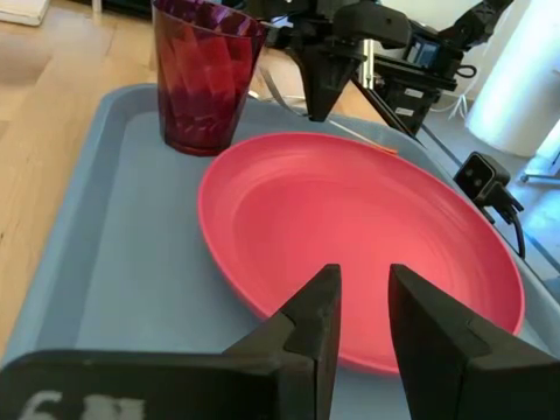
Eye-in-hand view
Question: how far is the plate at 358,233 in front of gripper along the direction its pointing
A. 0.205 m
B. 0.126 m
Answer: A. 0.205 m

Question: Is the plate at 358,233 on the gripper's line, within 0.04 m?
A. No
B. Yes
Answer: A. No

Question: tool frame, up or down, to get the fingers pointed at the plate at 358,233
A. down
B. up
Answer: A. down

